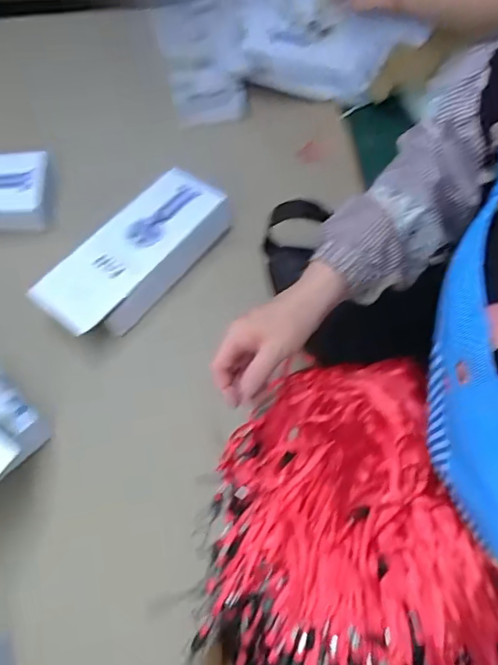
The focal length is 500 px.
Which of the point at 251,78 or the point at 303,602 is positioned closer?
the point at 303,602

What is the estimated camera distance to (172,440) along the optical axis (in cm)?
68.2

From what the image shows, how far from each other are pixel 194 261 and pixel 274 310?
10.03 inches

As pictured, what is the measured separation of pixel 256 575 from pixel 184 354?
301 mm

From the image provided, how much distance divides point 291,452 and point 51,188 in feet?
1.599

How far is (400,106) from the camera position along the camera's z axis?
831 mm

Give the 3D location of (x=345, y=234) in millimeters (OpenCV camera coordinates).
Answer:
(85, -85, 446)

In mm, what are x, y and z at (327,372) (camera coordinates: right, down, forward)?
(89, 47, 573)

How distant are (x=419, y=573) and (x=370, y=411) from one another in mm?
165

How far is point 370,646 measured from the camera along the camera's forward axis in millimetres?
435

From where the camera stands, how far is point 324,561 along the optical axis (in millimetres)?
473

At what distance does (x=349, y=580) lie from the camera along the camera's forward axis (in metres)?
0.461

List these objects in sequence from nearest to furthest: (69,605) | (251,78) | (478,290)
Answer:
(478,290), (69,605), (251,78)

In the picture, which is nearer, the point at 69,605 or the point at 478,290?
the point at 478,290

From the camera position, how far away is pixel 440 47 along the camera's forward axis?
2.320ft

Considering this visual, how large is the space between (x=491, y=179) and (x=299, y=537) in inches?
14.02

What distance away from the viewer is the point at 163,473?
67.4 centimetres

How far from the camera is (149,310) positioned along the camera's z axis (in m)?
0.651

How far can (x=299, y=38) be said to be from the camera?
2.583 ft

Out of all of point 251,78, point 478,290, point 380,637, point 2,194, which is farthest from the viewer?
point 251,78

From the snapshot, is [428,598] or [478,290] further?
[428,598]

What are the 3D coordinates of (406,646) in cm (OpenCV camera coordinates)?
(13.9, 27.7, 43.2)

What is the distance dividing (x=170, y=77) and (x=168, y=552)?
27.06 inches
